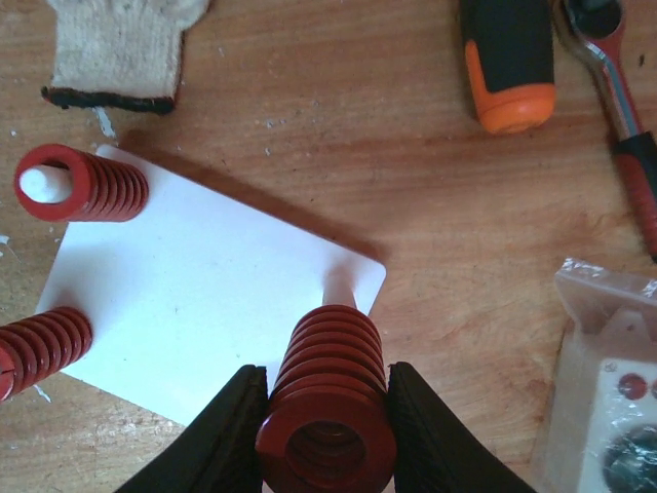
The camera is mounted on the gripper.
Operator: How far into the scene is the large red spring at (329,395), counting from the camera? Answer in centimetres. Return JSON.
Robot: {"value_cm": 8.1}
Operator: What's the range from the camera to the spot at (382,214)? Answer in centimetres. Return JSON.
Robot: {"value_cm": 21.5}
Operator: How far away from the viewer does the spot at (170,196) sit? Answer in centimetres. Return JSON.
Robot: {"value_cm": 20.1}
Operator: Next, the distance between the ratchet at (616,82) and the white peg board at (195,297). Answer in centimetres. Return JSON.
Robot: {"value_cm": 23.8}
Operator: How far from the camera would you say the white peg board at (195,297) is? Answer in centimetres. Return JSON.
Robot: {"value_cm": 20.4}
Operator: How far are the large red spring at (329,395) and the bare corner peg at (339,289) from each other? Answer in centimetres. Return JSON.
Robot: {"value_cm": 10.0}
Operator: Find the distance between the orange-handled screwdriver at (508,62) and the spot at (72,342). Answer in centimetres. Return JSON.
Robot: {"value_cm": 24.3}
